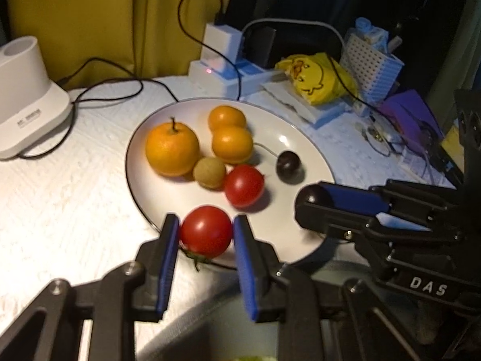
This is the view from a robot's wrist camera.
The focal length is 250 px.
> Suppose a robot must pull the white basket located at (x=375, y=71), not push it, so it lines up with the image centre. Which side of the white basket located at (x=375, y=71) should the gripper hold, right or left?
left
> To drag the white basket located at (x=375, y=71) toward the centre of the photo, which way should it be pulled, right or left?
left
